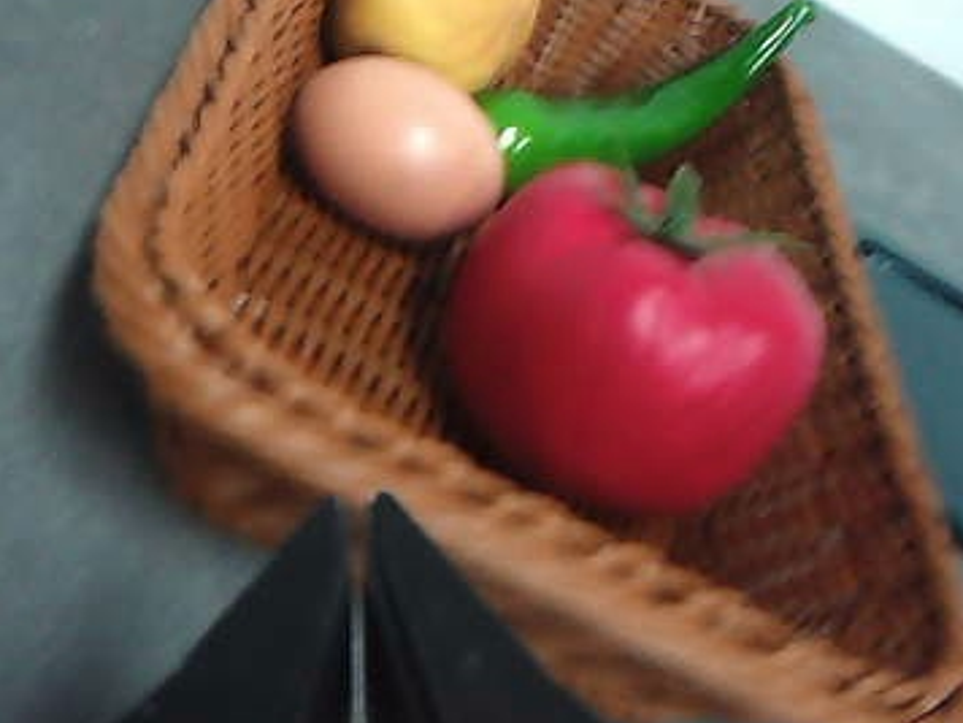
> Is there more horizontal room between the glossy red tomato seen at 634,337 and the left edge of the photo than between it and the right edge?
yes
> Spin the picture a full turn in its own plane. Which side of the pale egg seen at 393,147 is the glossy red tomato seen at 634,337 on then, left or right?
right
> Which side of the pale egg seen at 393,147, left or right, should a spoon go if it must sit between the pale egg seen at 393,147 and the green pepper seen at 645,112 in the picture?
right
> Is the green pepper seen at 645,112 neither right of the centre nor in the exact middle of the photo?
no
